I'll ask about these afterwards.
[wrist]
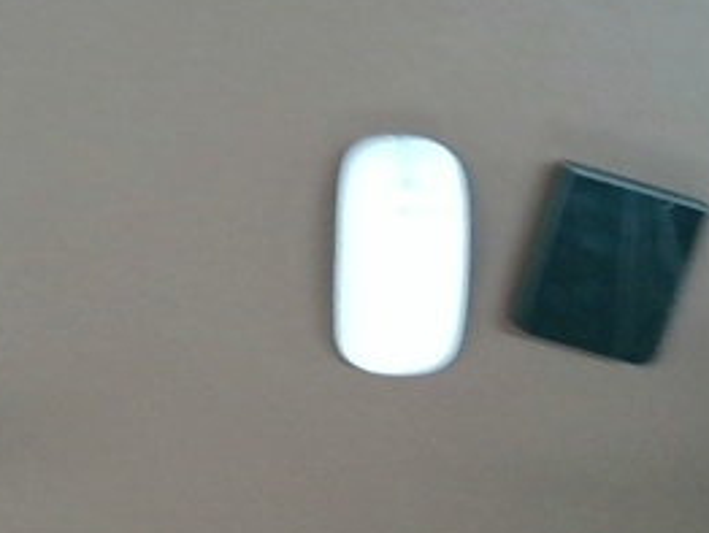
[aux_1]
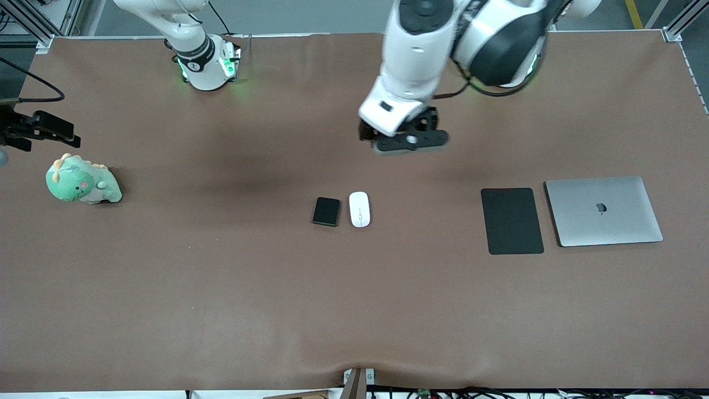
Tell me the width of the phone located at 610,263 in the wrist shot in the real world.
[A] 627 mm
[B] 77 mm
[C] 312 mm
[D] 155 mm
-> [B]
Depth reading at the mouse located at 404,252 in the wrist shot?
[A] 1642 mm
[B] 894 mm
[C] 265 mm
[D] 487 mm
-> [D]
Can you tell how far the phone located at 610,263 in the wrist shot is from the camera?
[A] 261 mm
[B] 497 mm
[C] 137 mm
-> [B]
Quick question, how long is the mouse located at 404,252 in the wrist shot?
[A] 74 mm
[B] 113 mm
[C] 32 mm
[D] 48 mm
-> [B]
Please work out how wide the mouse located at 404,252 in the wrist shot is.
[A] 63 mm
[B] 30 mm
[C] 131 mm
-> [A]
